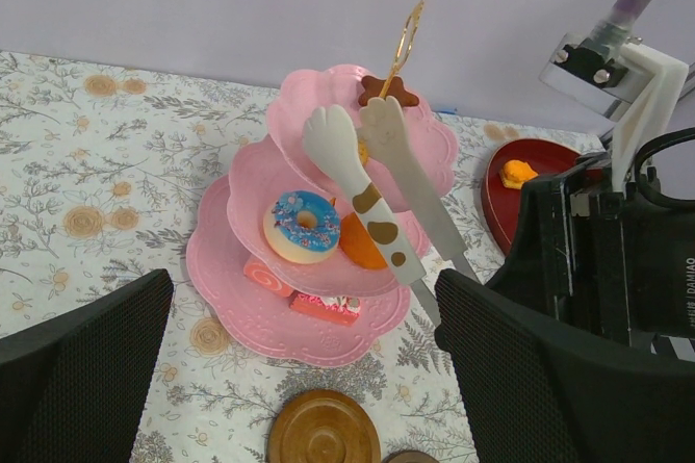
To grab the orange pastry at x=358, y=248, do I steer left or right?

From what I can see, right.

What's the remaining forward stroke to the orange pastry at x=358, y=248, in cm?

16.0 cm from the fingertips.

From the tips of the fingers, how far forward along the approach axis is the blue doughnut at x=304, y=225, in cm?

About 17.0 cm.

